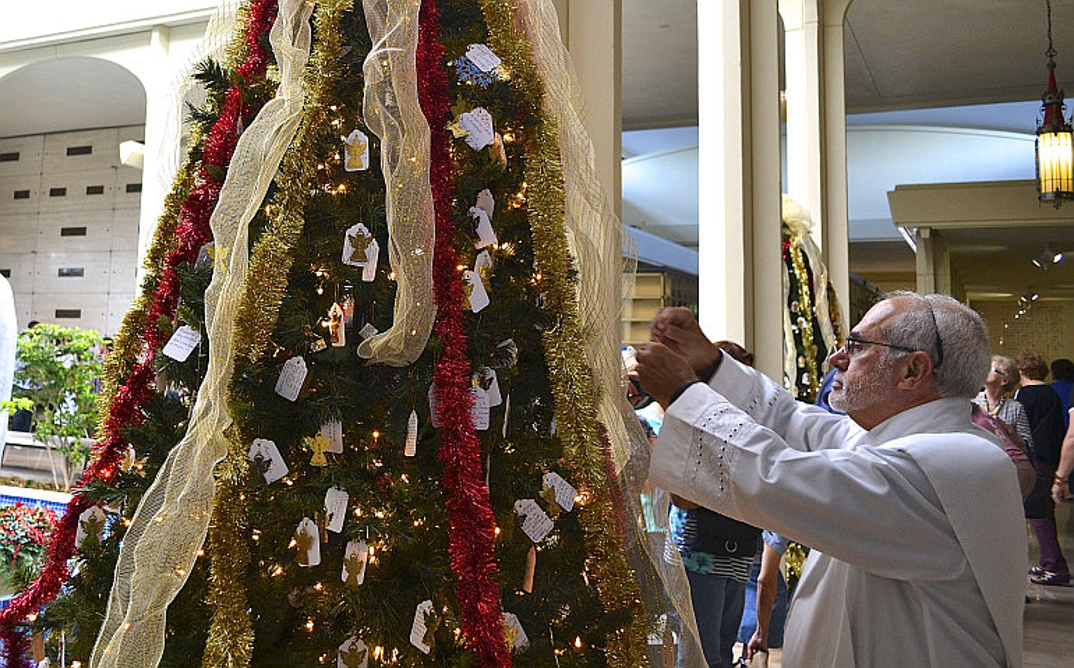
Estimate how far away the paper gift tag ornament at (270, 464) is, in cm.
130.0
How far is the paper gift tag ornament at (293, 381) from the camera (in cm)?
130.3
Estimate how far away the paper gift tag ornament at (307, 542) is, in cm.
128.8
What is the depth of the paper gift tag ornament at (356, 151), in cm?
136.7
